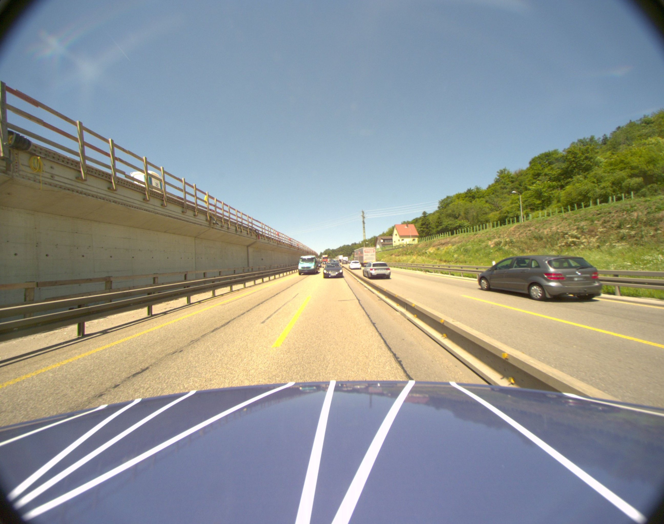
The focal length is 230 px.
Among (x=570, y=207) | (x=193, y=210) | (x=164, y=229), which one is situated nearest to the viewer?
(x=164, y=229)

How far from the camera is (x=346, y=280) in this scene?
63.6ft

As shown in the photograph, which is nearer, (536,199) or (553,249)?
(553,249)

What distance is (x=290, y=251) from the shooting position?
156 feet

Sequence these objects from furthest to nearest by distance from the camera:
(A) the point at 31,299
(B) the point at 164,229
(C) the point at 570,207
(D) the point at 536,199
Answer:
(D) the point at 536,199
(C) the point at 570,207
(B) the point at 164,229
(A) the point at 31,299

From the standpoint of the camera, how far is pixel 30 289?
6222 mm

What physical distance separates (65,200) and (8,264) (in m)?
2.37

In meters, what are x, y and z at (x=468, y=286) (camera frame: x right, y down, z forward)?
(7.88, 1.27, 13.60)

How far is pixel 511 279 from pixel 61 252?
16.7m

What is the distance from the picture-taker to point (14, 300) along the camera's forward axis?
7036 millimetres

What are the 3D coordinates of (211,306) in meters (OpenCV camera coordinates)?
(-4.87, 1.70, 9.35)

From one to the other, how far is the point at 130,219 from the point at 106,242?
1.30m

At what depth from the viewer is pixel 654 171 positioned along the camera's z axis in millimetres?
28999

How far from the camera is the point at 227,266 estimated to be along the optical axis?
21.1m

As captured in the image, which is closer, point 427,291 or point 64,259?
point 64,259

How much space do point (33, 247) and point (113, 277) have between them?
289cm

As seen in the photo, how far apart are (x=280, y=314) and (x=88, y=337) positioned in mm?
4710

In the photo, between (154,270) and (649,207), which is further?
(649,207)

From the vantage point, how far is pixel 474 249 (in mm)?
33563

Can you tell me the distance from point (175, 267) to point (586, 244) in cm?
3156

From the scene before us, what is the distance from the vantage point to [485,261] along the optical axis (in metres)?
28.7

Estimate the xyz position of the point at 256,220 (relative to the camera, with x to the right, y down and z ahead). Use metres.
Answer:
(-8.55, -4.90, 25.93)

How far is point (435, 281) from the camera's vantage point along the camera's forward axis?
1698 cm
